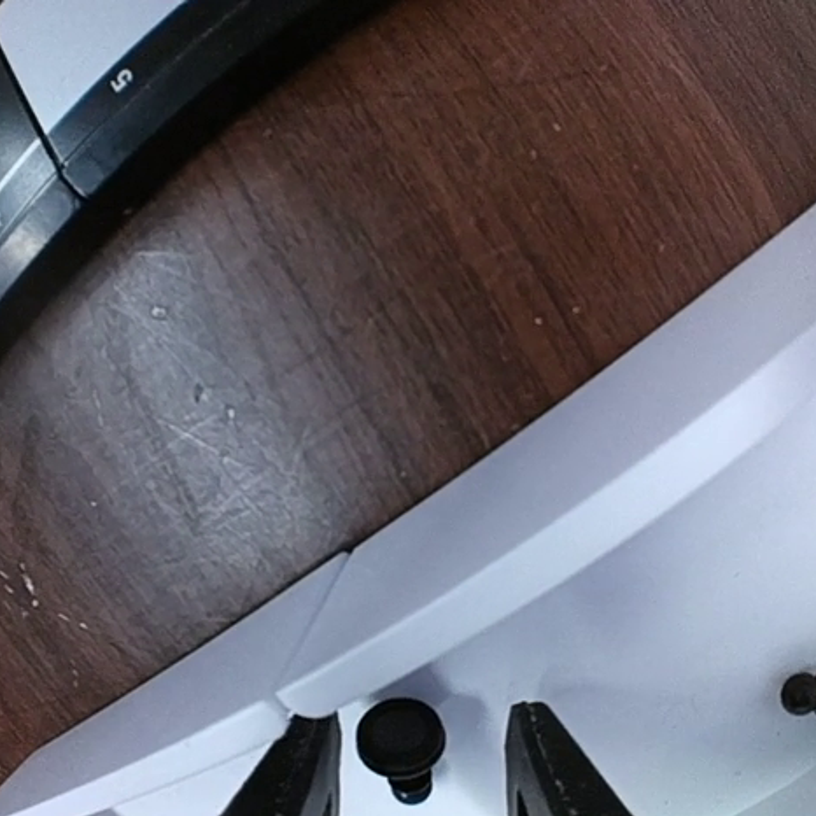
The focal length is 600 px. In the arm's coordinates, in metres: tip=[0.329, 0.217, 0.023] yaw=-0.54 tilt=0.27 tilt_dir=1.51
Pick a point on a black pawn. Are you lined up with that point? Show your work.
Black pawn: at (401, 745)
Where the gripper would land: (423, 734)
Gap right in the picture ≈ -0.003 m
Gap up in the picture ≈ -0.001 m
Picture right, in the arm's axes = (cos(yaw), sin(yaw)) = (cos(-0.54), sin(-0.54)) = (0.858, -0.514)
Picture up, in the arm's axes = (-sin(yaw), cos(yaw)) = (0.514, 0.858)
Move = gap right · picture right + gap up · picture up = -0.003 · (0.858, -0.514) + (-0.001) · (0.514, 0.858) = (-0.003, 0.001) m
Target = tip + move = (0.329, 0.217) + (-0.003, 0.001) = (0.326, 0.218) m
Length of the move = √((-0.003)² + 0.001²) = 0.003 m
Lined up (within 0.02 m)? 0.003 < 0.02, so yes
